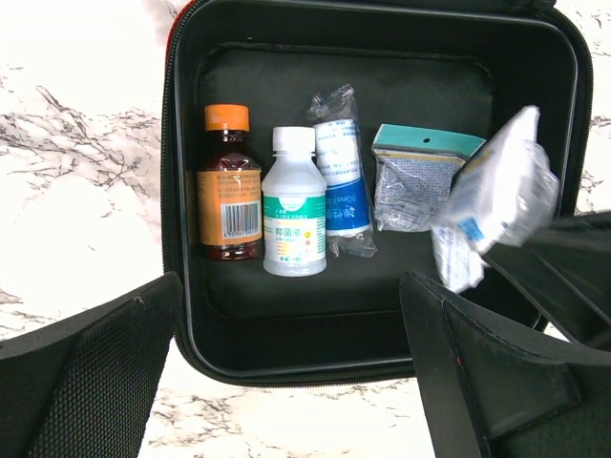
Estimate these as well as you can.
Would a 2.7 cm slot accommodate the orange cap widthwise?
Answer: yes
Can you estimate how long the orange cap is? Report lengths in cm. No need to be exact. Just the number.
Answer: 3
Taking depth into account, what's the distance between the teal-topped packet seen at [418, 159] and the orange-capped bottle seen at [227, 174]? Report lengths in cm. No need to be exact. Just the number.
Answer: 14
Check which of the orange-capped bottle and the teal-topped packet is farther from the camera.
Answer: teal-topped packet
